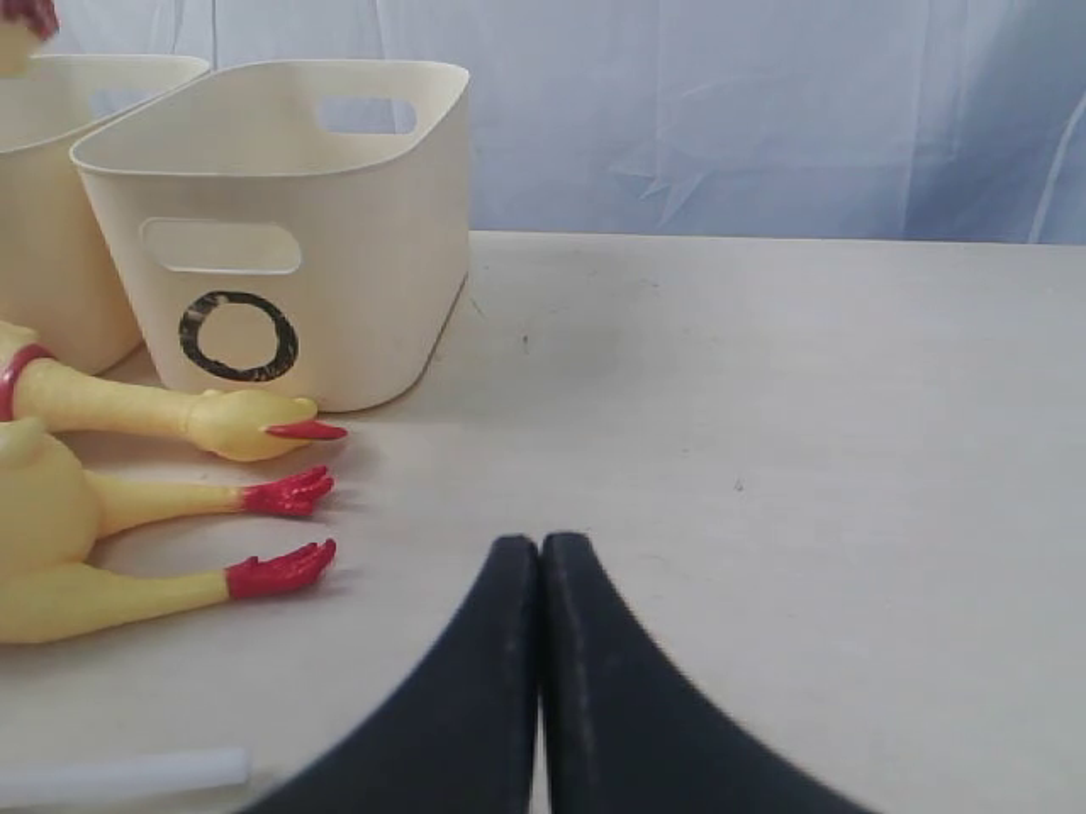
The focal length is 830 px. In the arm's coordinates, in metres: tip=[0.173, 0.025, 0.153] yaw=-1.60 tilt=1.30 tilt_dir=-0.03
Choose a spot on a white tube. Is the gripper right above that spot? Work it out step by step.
White tube: pixel (175, 772)
Where the gripper would land: below the picture
Offset right in the picture ≈ -0.123 m
Offset up in the picture ≈ 0.074 m
Picture right, in the arm's axes = (cos(yaw), sin(yaw)) = (cos(-1.60), sin(-1.60)) = (-0.029, -1.000)
Picture up, in the arm's axes = (-sin(yaw), cos(yaw)) = (1.000, -0.029)
Move = offset right × picture right + offset up × picture up = -0.123 × (-0.029, -1.000) + 0.074 × (1.000, -0.029) = (0.078, 0.121) m
New position = tip + move = (0.173, 0.025) + (0.078, 0.121) = (0.251, 0.146) m
Distance to move = √(0.078² + 0.121²) = 0.144 m
Lined up (within 0.02 m)? 0.144 ≥ 0.02, so no
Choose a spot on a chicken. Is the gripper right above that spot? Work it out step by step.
Chicken: pixel (58, 507)
Where the gripper would land: below the picture
Offset right in the picture ≈ -0.197 m
Offset up in the picture ≈ 0.172 m
Picture right, in the arm's axes = (cos(yaw), sin(yaw)) = (cos(-1.60), sin(-1.60)) = (-0.029, -1.000)
Picture up, in the arm's axes = (-sin(yaw), cos(yaw)) = (1.000, -0.029)
Move = offset right × picture right + offset up × picture up = -0.197 × (-0.029, -1.000) + 0.172 × (1.000, -0.029) = (0.178, 0.192) m
New position = tip + move = (0.173, 0.025) + (0.178, 0.192) = (0.351, 0.217) m
Distance to move = √(0.178² + 0.192²) = 0.262 m
Lined up (within 0.02 m)? 0.262 ≥ 0.02, so no
